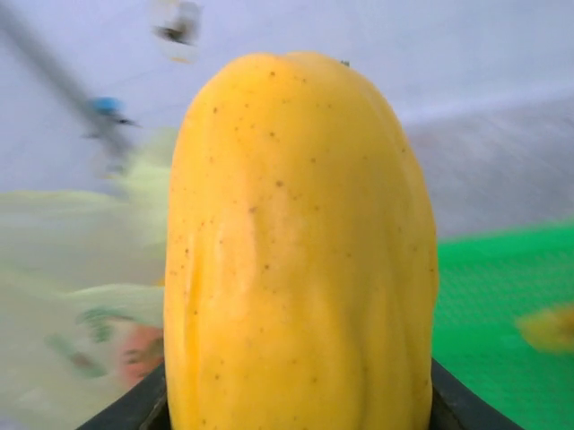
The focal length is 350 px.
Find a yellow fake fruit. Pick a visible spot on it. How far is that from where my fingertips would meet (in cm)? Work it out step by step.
Where the fingertips would meet: pixel (297, 343), depth ≈ 9.5 cm
Yellow fake fruit: pixel (301, 278), depth ≈ 5.9 cm
Forward = object depth - fingertip depth = 5.9 - 9.5 = -3.6 cm
Right of the fingertips ≈ 0.0 cm
Down from the fingertips ≈ -2.4 cm
Total distance = sqrt(forward^2 + right^2 + down^2) = sqrt((-3.6)^2 + 0.0^2 + (-2.4)^2) = 4.3 cm
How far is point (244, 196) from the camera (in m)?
0.061
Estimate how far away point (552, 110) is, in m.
0.435
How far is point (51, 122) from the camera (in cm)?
73.5
